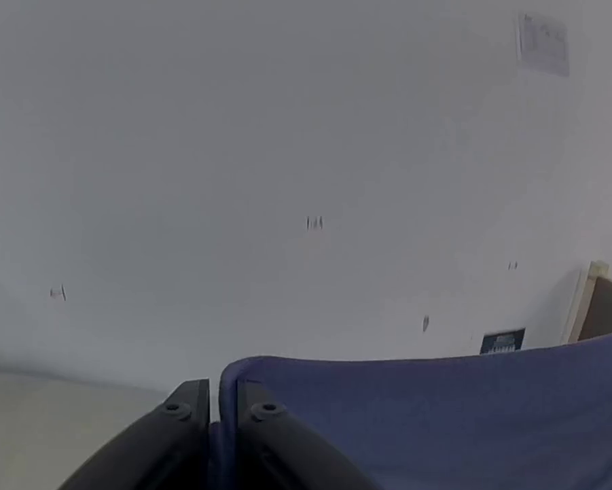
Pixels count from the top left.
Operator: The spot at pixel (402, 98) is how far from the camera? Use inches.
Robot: 33.2 in.
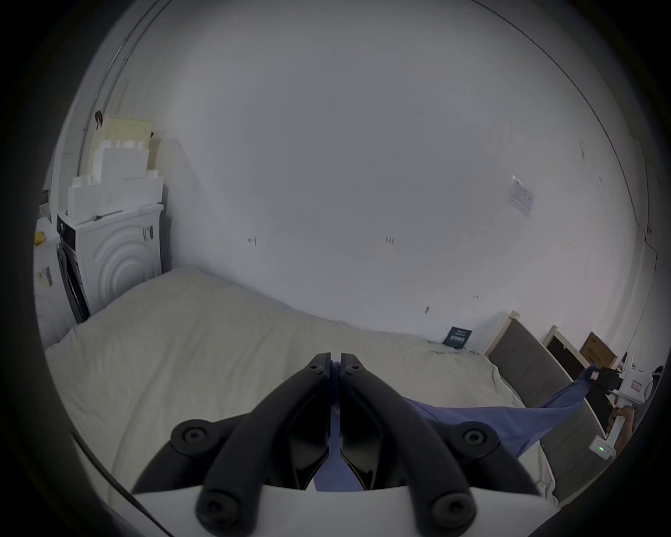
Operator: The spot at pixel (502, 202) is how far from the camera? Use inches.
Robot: 29.6 in.
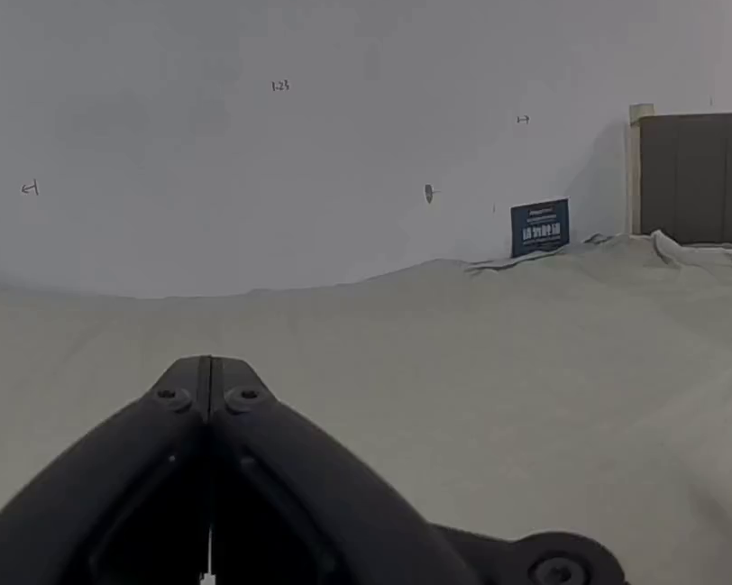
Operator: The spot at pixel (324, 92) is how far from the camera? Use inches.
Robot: 43.7 in.
